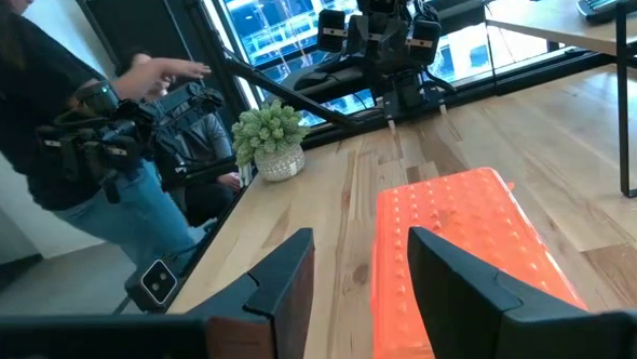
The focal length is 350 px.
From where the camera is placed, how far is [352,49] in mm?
550

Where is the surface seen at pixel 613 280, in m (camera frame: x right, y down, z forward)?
(0.227, 0.078, 0.255)

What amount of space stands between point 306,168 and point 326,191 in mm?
139

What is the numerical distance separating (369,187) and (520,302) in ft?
1.540

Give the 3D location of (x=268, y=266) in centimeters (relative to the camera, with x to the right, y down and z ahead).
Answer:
(-1.1, 1.9, 7.7)

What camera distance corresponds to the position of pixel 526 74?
0.672 meters

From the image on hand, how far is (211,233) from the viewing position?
580mm

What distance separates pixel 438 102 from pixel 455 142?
0.164 metres

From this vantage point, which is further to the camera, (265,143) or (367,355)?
(265,143)

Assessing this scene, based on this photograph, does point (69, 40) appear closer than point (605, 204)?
No

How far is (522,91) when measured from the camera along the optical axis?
0.655 metres

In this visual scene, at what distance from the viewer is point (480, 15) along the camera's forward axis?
98.9 cm

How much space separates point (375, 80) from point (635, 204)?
1.644 feet

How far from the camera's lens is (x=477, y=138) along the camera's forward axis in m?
0.544

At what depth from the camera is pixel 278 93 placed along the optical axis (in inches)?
29.42

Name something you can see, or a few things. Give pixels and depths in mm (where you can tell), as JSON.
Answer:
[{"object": "table", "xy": [331, 224], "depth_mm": 474}, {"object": "box", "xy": [466, 246]}]

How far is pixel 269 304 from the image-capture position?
0.201ft

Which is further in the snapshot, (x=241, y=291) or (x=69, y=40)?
(x=69, y=40)
